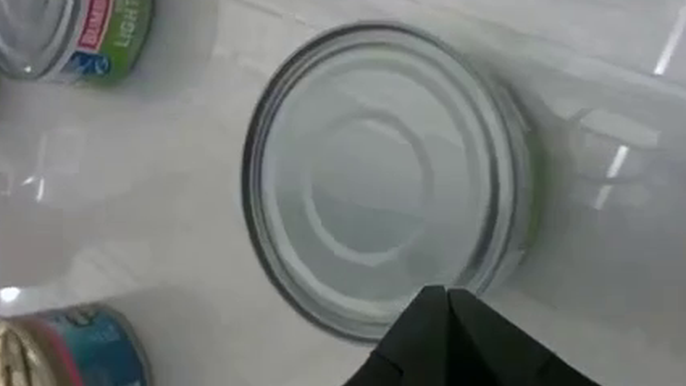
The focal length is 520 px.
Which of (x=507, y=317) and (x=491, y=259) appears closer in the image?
(x=491, y=259)

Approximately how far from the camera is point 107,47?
233mm

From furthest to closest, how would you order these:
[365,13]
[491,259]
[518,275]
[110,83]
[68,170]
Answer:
[68,170] → [110,83] → [365,13] → [518,275] → [491,259]

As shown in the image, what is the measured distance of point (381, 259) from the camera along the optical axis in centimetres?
13.9

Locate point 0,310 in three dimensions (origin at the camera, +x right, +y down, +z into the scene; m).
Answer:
(-0.213, 0.074, 0.347)

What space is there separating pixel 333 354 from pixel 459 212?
0.09 m

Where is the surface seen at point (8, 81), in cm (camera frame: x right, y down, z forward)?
(-18.8, -6.3, 32.1)

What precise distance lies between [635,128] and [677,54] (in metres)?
0.02

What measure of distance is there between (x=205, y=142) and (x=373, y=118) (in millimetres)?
110

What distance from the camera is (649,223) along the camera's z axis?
5.01 inches

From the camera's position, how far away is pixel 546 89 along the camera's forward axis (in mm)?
142

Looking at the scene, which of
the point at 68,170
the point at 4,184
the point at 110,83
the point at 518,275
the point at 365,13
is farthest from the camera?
the point at 4,184

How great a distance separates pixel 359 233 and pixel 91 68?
159mm

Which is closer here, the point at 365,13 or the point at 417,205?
the point at 417,205

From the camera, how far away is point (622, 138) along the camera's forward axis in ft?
0.43

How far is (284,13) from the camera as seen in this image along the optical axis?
19.7 cm

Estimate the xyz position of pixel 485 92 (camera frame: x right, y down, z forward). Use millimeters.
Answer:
(34, -24, 123)

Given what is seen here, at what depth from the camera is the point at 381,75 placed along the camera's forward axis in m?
0.14

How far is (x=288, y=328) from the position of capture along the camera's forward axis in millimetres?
204

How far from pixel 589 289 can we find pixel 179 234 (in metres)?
0.17

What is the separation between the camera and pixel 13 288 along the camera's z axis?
0.34m

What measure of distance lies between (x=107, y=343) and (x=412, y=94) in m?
0.20

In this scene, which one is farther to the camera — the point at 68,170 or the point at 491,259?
the point at 68,170
